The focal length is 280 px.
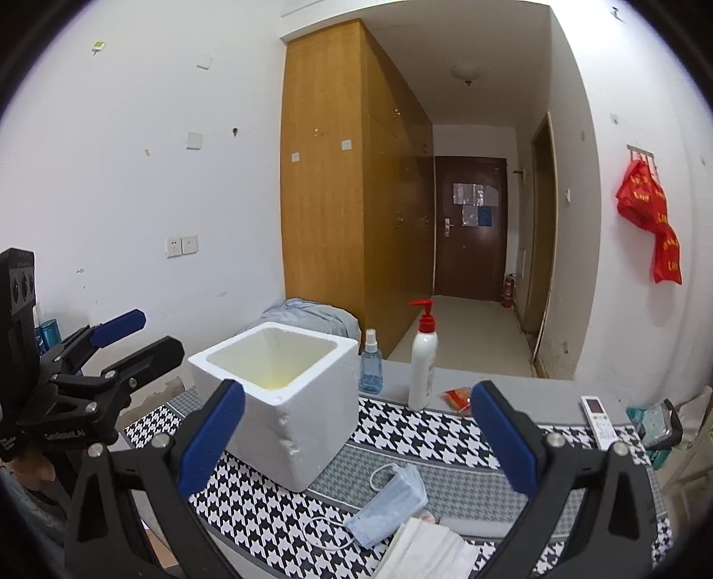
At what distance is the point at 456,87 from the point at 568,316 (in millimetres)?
2434

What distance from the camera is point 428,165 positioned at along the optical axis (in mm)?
3087

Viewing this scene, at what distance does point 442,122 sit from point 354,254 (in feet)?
9.950

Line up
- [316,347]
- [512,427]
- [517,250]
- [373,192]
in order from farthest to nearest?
[517,250]
[373,192]
[316,347]
[512,427]

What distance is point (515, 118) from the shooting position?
2447mm

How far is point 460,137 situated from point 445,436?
13.126 ft

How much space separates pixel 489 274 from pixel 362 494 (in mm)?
3800

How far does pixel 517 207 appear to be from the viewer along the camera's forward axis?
3101 millimetres

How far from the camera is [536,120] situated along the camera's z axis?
169.9 centimetres

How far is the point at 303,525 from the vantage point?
0.241 meters

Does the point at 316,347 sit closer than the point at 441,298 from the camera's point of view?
Yes

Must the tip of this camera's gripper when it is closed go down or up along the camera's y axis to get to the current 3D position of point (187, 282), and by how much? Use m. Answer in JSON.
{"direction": "up", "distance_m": 0.138}

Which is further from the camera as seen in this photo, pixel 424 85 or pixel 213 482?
pixel 424 85

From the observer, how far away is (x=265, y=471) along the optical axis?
0.304 metres

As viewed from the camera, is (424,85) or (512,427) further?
(424,85)

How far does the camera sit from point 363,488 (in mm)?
301

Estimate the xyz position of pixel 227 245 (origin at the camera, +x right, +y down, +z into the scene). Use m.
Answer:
(-0.699, -0.314, 1.337)

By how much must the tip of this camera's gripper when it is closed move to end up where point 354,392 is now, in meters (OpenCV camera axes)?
(-0.005, 0.095, 0.260)

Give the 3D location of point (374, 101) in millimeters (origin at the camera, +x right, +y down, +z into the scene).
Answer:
(112, -1308, 1413)

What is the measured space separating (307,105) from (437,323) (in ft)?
7.903

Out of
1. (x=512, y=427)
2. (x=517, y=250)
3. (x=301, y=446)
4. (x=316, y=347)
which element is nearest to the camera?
(x=512, y=427)

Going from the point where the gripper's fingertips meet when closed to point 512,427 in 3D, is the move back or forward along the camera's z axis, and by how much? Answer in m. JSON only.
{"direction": "back", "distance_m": 0.057}

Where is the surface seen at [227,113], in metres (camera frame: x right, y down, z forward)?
(-0.713, -1.048, 1.110)

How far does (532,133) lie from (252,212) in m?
2.690

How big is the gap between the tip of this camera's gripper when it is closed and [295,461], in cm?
21.3

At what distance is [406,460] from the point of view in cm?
34.8

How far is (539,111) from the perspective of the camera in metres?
1.528
